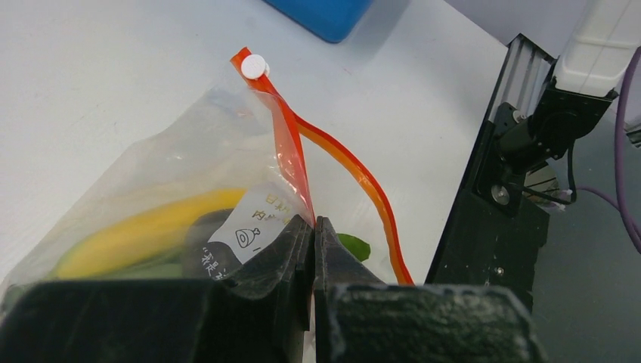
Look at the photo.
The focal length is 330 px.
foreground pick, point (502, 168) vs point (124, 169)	point (124, 169)
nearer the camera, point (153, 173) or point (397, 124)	point (153, 173)
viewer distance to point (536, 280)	41.6 centimetres
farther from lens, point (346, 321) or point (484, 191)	point (484, 191)
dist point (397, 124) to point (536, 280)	26.8 centimetres
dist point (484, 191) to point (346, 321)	46.1 centimetres
